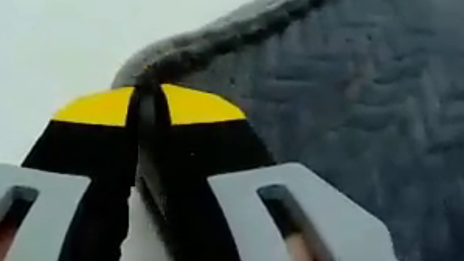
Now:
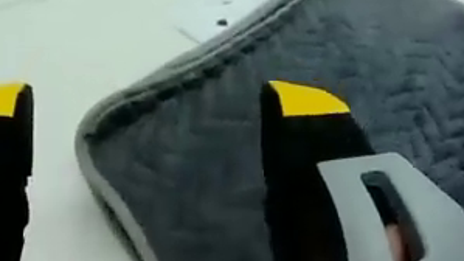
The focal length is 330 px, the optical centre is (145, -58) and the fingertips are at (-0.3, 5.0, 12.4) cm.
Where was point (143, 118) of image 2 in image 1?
[194, 74]
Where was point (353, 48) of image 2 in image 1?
[424, 7]
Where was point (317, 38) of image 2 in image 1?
out of view
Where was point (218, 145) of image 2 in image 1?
[279, 106]
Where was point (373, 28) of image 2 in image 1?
out of view
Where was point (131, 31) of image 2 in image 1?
out of view
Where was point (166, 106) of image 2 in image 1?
[222, 61]
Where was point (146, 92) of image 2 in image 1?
[200, 41]
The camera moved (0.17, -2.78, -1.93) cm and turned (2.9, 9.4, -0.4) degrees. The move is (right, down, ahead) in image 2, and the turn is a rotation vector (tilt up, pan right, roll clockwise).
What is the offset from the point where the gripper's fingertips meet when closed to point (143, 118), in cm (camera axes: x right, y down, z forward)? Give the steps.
In image 1: (194, 74)
Lens distortion: too large to triangulate
Estimated depth ≈ 16.2 cm
Right of the camera ≈ -0.1 cm
Down from the camera ≈ 9.6 cm
Offset = (right, down, depth) - fingertips = (-0.1, 9.6, 16.2) - (-0.3, 5.0, 12.4) = (0.2, 4.6, 3.8) cm
Between the fingers? no
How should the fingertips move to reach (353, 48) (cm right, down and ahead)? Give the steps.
In image 1: (424, 7)
Lens distortion: too large to triangulate
Estimated depth ≈ 20.6 cm
Right of the camera ≈ 15.8 cm
Down from the camera ≈ 8.1 cm
Offset = (right, down, depth) - fingertips = (15.8, 8.1, 20.6) - (-0.3, 5.0, 12.4) = (16.1, 3.1, 8.2) cm
Between the fingers? no
